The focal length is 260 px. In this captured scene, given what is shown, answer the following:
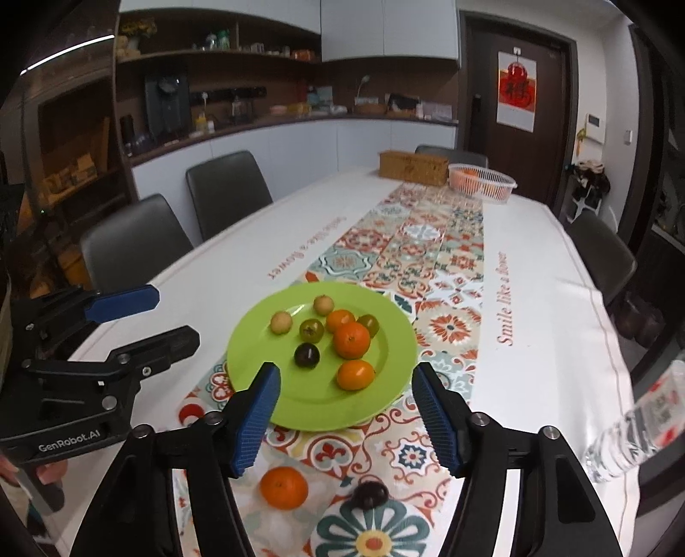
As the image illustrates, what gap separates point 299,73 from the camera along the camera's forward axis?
1623 mm

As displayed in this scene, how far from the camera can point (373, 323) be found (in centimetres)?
30.6

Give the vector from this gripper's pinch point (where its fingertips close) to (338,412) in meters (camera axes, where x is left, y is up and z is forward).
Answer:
(0.009, -0.073, 0.100)

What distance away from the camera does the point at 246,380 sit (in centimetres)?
25.7

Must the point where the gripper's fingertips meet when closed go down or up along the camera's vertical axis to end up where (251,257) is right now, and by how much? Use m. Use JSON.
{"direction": "up", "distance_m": 0.110}

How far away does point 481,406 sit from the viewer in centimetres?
23.9

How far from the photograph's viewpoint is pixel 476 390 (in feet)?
0.839

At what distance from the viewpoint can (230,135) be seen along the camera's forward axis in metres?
0.970

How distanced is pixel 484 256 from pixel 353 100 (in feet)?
6.673

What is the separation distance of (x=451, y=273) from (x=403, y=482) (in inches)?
13.49

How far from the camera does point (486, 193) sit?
2.526 ft

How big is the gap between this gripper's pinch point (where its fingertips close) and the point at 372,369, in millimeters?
135

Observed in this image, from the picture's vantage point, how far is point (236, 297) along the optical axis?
0.393 meters

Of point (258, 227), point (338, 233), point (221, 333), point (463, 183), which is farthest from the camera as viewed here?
point (463, 183)

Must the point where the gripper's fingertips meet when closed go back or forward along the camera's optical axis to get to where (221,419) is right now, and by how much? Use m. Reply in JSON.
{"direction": "back", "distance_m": 0.055}

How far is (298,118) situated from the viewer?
1.365m

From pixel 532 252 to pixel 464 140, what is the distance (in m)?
1.668

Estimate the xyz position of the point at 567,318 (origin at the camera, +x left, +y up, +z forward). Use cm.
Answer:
(-37.3, -4.0, 33.0)

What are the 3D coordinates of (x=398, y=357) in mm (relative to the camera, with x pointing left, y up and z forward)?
(-56, -68, 278)

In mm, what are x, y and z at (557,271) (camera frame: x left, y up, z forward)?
(-460, 52, 440)

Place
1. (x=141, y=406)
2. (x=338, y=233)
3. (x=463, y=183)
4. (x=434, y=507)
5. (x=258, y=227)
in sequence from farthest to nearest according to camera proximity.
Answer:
(x=463, y=183), (x=258, y=227), (x=338, y=233), (x=141, y=406), (x=434, y=507)

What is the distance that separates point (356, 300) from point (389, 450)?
0.201 m

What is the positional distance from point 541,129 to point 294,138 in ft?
6.347

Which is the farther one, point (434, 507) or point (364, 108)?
point (364, 108)

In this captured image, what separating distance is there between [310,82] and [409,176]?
5.909 feet

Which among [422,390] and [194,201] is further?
[194,201]
